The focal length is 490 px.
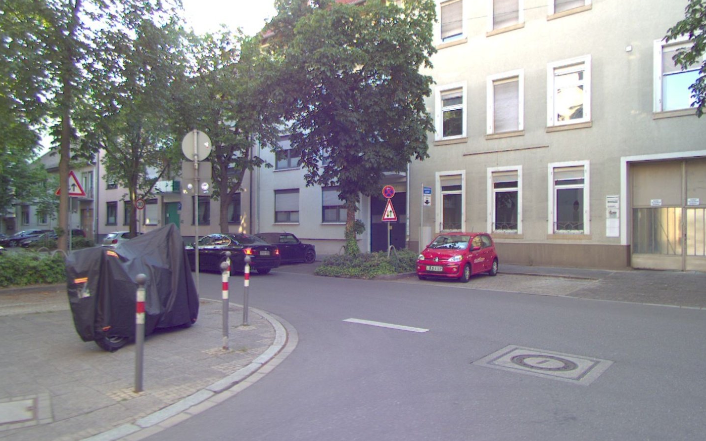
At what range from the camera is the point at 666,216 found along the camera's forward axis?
56.9 feet

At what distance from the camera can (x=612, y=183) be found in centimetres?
1777

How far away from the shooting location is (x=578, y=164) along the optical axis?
18.6 metres

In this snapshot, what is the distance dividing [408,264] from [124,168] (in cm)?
1831

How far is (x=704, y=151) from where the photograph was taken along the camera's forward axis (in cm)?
1642

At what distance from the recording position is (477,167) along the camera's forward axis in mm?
20805

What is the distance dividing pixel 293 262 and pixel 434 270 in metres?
7.37

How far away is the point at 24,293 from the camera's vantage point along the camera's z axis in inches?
424

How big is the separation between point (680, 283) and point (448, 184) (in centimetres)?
1311

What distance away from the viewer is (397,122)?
16.2 metres

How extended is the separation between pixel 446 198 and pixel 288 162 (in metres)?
9.09

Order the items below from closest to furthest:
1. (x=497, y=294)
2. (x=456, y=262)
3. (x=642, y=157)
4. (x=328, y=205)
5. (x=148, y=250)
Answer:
(x=148, y=250) → (x=497, y=294) → (x=456, y=262) → (x=642, y=157) → (x=328, y=205)

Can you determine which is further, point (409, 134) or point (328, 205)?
point (328, 205)

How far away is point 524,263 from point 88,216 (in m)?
40.2

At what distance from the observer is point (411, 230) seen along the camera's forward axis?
74.6ft

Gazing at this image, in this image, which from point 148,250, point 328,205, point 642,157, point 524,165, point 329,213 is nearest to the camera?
point 148,250

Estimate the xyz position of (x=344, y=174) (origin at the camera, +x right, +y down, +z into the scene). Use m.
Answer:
(-0.32, -1.57, 17.27)

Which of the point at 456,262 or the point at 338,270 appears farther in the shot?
the point at 338,270

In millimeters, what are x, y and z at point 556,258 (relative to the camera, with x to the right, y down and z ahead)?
(7657, 1393, 18850)

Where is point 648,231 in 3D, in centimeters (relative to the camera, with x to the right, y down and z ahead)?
(1029, 36, 1761)

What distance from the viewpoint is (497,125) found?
2051 cm

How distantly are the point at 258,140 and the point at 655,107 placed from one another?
1661cm

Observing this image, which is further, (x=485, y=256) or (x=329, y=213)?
(x=329, y=213)
